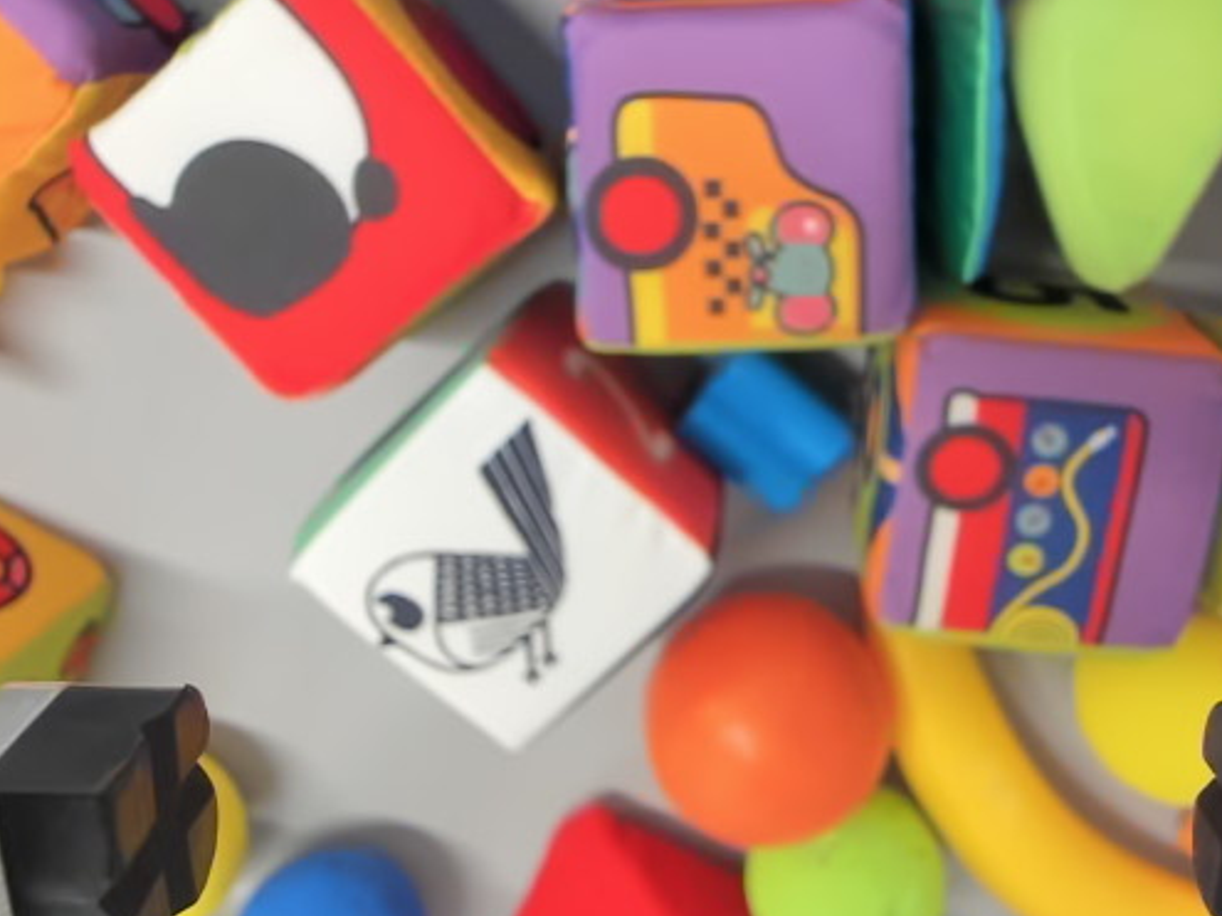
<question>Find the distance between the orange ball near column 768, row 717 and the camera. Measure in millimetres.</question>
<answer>The orange ball near column 768, row 717 sits about 340 mm away.</answer>
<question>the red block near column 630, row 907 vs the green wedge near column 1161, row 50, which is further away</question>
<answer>The red block is more distant.</answer>
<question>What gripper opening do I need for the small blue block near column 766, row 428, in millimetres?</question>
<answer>About 44 mm.</answer>
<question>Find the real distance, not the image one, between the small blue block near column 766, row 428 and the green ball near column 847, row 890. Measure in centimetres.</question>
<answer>13.9 cm</answer>
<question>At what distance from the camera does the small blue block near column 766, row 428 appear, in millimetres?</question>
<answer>347 mm or so.</answer>
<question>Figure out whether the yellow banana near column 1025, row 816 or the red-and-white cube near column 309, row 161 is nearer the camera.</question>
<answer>That would be the red-and-white cube.</answer>
